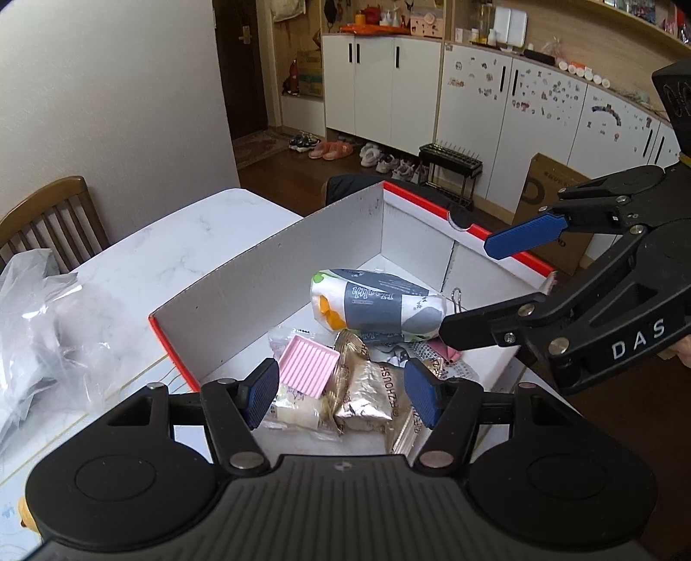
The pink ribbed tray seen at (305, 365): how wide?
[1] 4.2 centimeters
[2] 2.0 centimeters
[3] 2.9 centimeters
[1]
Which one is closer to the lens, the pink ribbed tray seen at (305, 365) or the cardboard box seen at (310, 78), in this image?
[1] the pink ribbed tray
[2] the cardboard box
[1]
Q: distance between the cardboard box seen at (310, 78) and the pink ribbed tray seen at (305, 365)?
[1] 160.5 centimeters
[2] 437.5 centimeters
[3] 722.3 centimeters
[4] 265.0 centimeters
[4]
